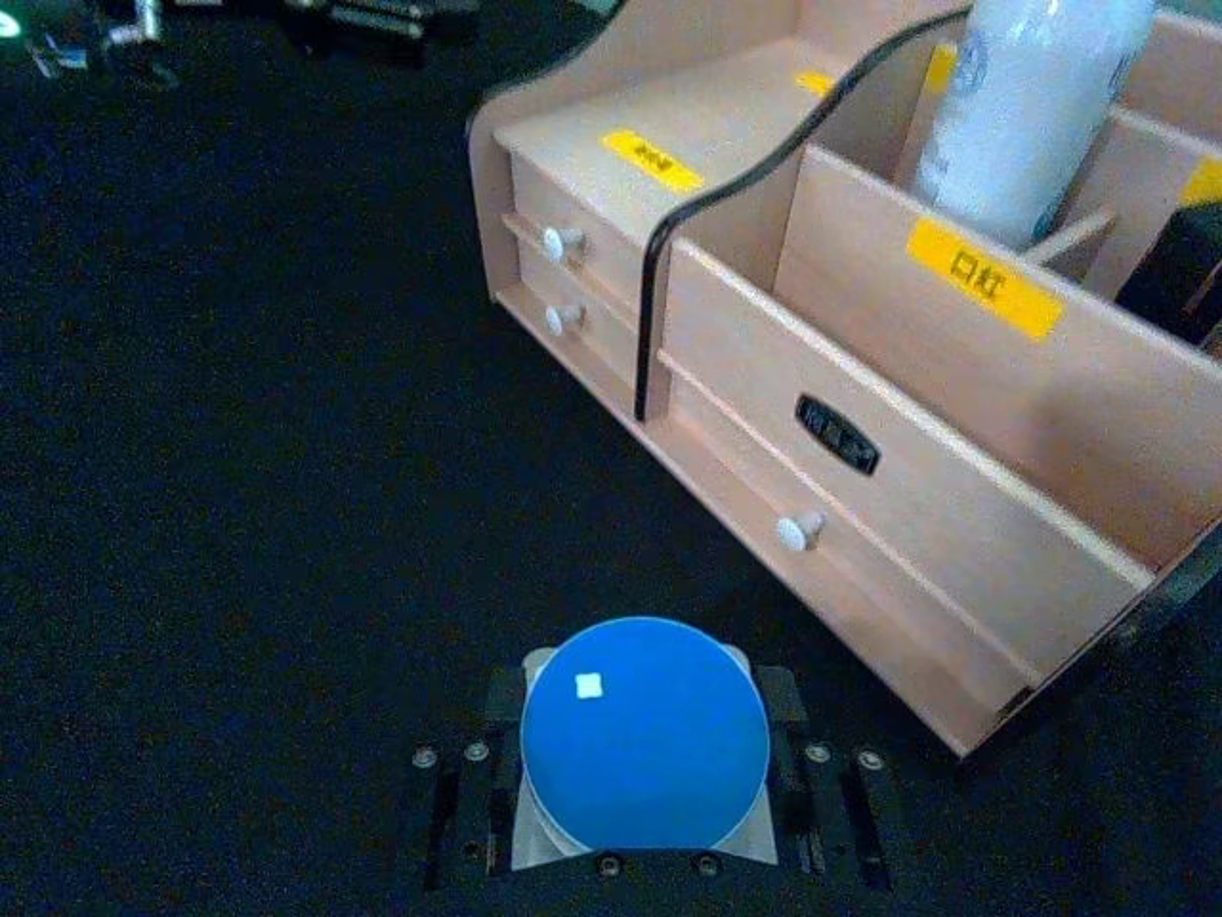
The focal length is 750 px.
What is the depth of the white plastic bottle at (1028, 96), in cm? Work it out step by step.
Real span ≈ 4.3 cm
Edges: (957, 61), (1096, 130)
Span in the image = sqrt((1096 - 957)^2 + (130 - 61)^2) = 155 px
Distance from the camera = focal length * real span / span in the image = 750 * 4.3 / 155 = 20.8 cm
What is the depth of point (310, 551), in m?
0.272
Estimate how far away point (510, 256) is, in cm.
34.3
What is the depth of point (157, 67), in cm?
32.4
